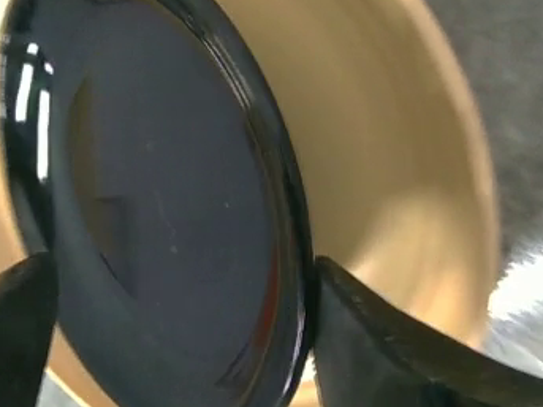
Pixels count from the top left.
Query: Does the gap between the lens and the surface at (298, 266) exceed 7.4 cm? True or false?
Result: true
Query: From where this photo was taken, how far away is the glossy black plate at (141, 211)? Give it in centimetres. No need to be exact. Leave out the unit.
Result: 16
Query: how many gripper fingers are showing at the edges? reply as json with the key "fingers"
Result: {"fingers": 2}
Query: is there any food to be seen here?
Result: no, there's no food in view.
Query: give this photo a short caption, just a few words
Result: stacked round dishes up close
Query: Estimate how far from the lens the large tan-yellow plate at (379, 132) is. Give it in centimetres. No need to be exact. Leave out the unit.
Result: 16
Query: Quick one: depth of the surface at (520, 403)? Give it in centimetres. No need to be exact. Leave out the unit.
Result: 7
